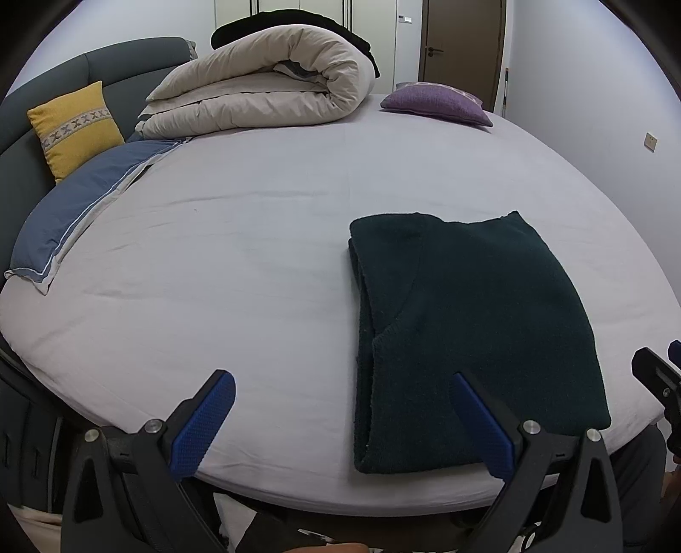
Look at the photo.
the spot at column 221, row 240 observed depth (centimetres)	30
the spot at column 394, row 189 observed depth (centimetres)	38
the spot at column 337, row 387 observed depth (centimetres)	19
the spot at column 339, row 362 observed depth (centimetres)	20
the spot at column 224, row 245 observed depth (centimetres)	30
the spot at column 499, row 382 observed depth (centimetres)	17
